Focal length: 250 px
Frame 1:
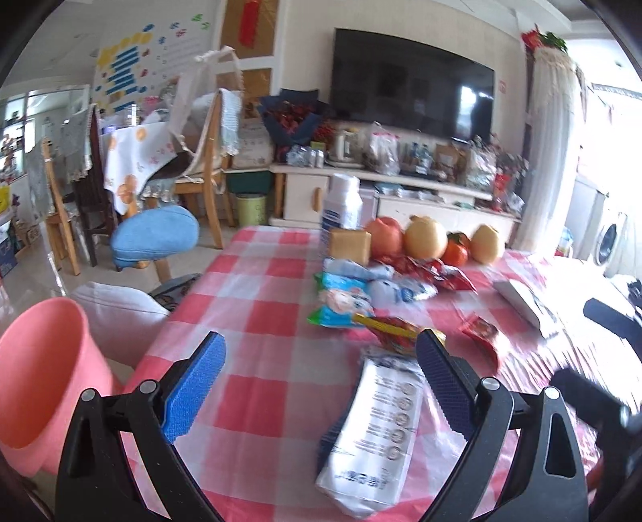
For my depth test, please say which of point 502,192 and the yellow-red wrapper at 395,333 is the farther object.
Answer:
Point 502,192.
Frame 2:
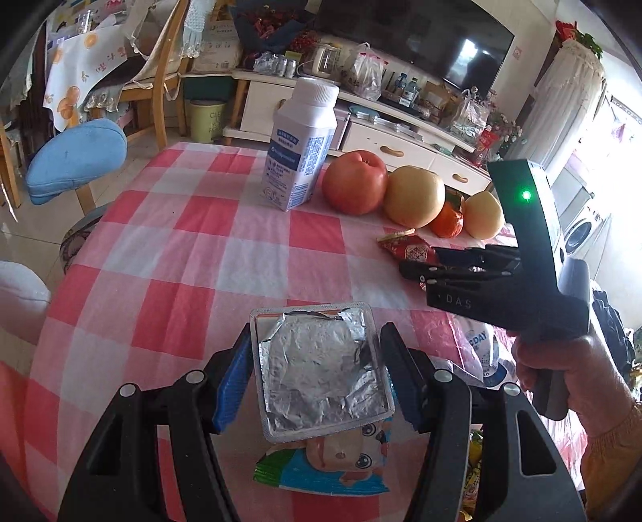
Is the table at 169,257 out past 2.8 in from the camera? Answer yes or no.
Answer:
Yes.
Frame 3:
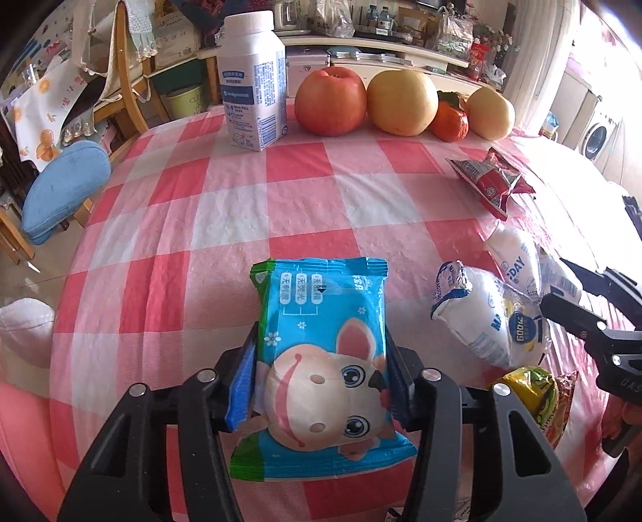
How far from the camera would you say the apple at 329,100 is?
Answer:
7.4 in.
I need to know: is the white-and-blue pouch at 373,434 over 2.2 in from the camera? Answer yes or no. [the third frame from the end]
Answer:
Yes.
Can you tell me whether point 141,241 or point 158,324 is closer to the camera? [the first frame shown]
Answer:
Point 158,324.
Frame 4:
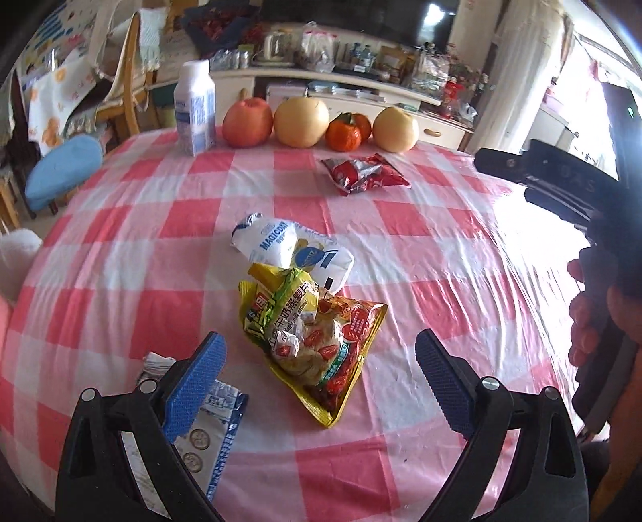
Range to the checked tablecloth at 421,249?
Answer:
9.2 in.
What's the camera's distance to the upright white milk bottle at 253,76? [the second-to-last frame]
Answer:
5.8 in.
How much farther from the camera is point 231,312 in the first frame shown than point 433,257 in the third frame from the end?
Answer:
1.7 in.
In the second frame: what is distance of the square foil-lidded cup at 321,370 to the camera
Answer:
4.0 in.
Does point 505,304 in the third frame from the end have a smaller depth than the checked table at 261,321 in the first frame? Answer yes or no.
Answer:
Yes.
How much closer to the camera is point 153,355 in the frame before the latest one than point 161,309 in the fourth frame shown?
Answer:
1.5 in.
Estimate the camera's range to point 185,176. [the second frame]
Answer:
9.9 in.
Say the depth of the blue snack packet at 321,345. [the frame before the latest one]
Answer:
3.8 in.
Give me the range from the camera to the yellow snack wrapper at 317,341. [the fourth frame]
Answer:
5.0 in.
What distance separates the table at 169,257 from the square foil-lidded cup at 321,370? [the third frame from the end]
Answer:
6.2 in.
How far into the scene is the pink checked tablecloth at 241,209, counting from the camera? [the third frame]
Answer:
6.7 in.
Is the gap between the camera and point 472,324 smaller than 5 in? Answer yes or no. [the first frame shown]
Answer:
No.
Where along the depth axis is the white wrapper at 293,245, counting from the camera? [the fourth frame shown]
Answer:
7.4 in.
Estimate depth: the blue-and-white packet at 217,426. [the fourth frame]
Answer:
3.7 in.
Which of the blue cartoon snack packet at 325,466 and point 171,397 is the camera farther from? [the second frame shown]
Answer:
The blue cartoon snack packet at 325,466.
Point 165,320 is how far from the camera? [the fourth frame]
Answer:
5.8 in.
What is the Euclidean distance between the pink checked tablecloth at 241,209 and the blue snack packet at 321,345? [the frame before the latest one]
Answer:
4.7 in.
